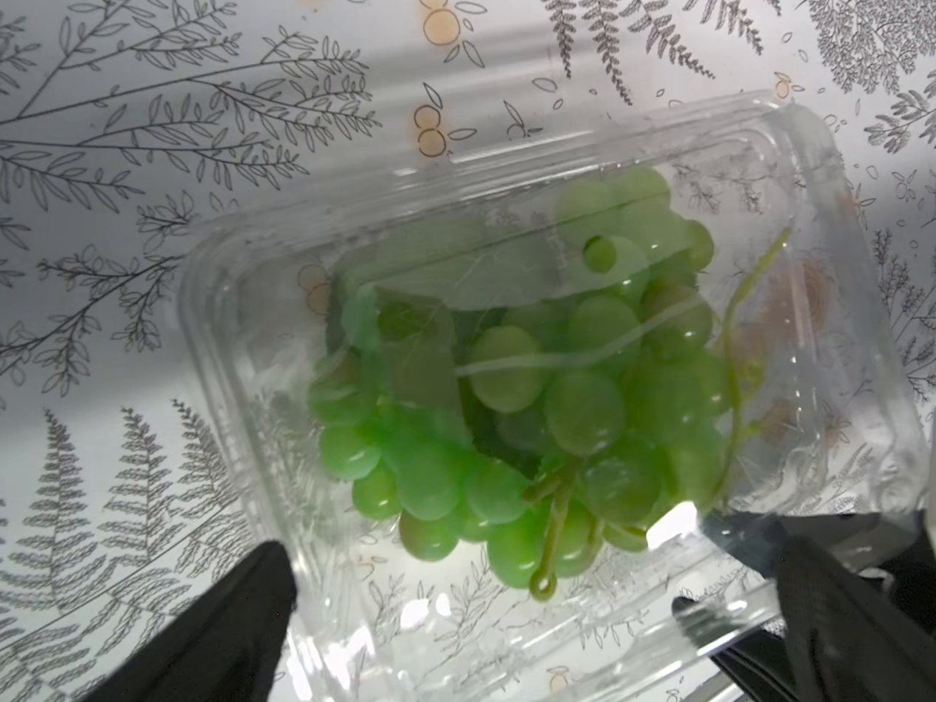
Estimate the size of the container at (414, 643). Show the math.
Physical size ≈ 23.0 cm
Edges: (485, 151), (647, 684)
Size in pixels = sqrt((647 - 485)^2 + (684 - 151)^2) = 557 px
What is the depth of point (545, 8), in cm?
18.5
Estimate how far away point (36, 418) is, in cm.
14.0
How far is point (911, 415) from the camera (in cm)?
27.9
